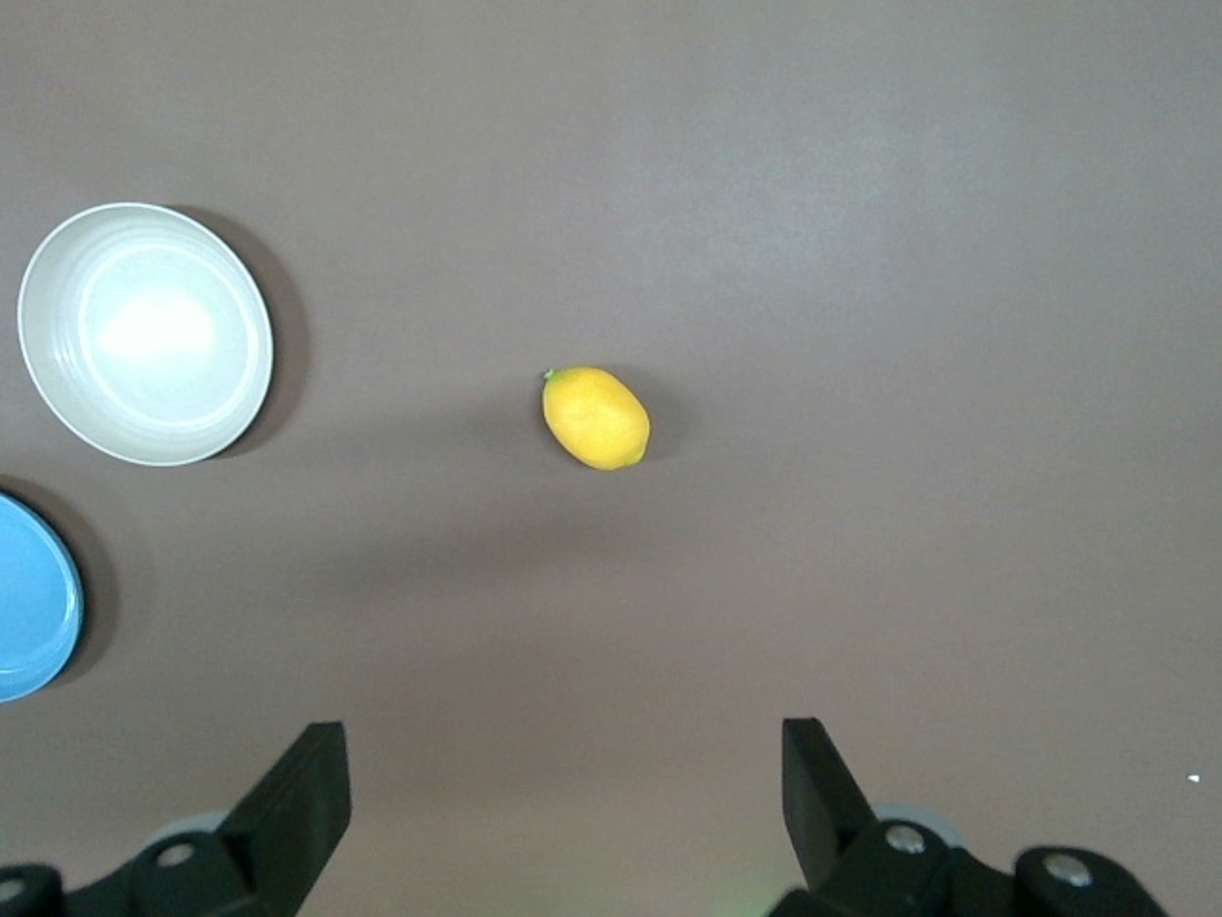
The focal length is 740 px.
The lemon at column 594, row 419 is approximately 7.6 centimetres in width.
